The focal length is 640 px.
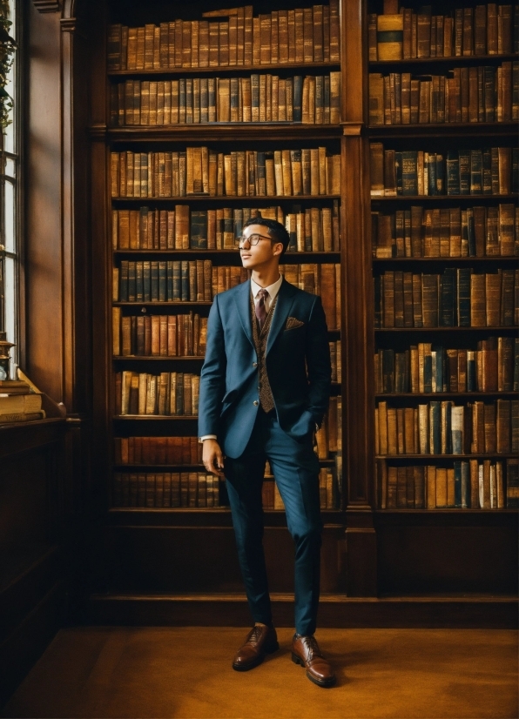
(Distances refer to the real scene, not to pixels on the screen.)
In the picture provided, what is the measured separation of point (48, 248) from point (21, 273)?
18 cm

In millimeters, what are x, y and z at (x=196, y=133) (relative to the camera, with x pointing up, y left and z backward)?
(1104, 309, -3150)

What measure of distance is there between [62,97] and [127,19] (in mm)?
683

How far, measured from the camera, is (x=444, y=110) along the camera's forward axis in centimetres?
310

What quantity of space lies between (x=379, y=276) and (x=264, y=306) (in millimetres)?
746

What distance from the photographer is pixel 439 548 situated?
3141mm

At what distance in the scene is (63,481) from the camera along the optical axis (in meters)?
2.98

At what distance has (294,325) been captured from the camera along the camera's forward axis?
262cm

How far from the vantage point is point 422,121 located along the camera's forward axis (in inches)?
122

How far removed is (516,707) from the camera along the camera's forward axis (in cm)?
229

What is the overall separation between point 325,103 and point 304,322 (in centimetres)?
120

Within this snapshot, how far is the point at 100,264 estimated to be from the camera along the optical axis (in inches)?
124

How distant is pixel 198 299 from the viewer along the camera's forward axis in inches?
125

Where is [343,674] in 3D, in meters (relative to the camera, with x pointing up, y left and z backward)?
(-1.24, -0.33, -2.53)

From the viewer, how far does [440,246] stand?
123 inches

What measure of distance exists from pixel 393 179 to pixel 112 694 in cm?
252

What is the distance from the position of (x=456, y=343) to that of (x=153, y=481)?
169 centimetres

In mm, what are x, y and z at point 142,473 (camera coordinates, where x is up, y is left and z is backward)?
(-568, 581, -3195)
